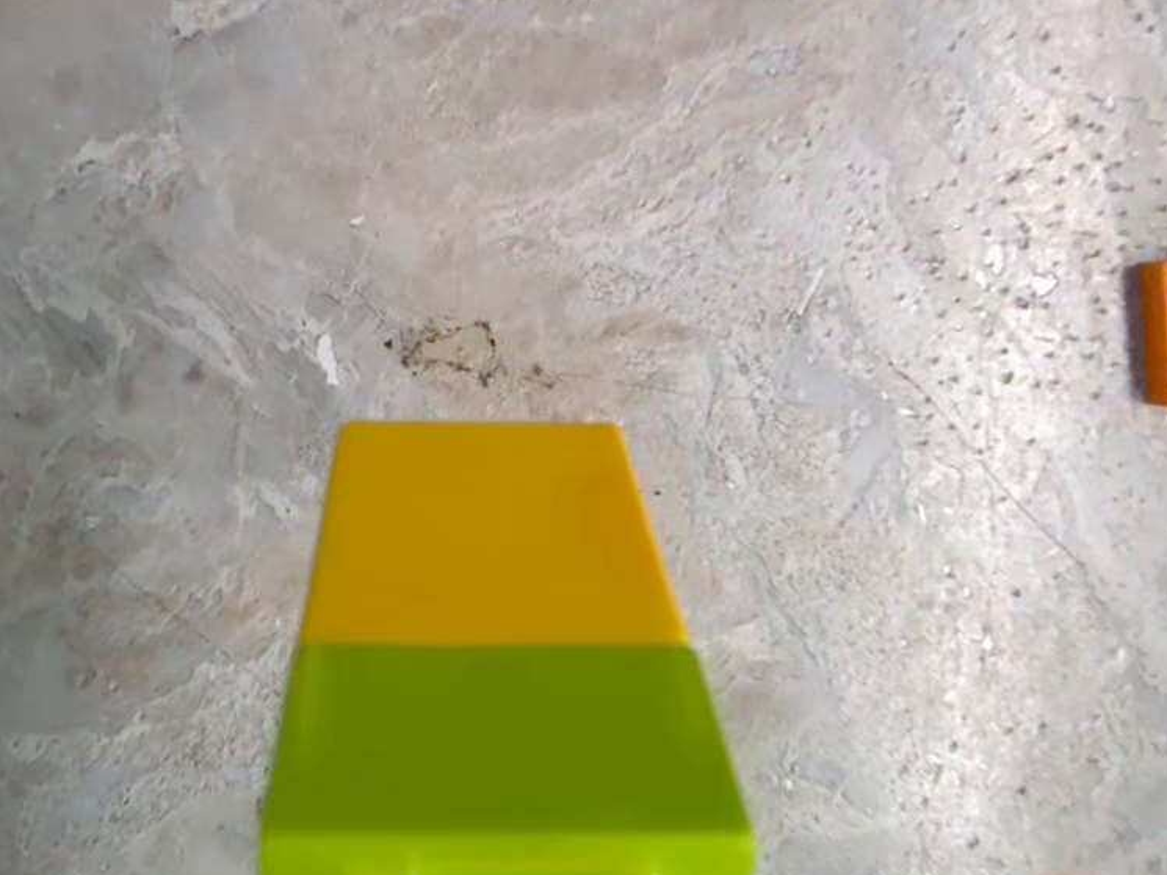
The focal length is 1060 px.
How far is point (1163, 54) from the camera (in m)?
0.241
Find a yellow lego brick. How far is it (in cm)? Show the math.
Pixel: (484, 522)
Edges: (321, 534), (652, 534)
Size in the image = 652 − 321 = 331 px
Physical size ≈ 3.0 cm
Distance from the camera = focal length × physical size / size in the image = 1060 × 3.0 / 331 = 9.6 cm
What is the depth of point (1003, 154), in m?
0.244
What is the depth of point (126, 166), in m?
0.253
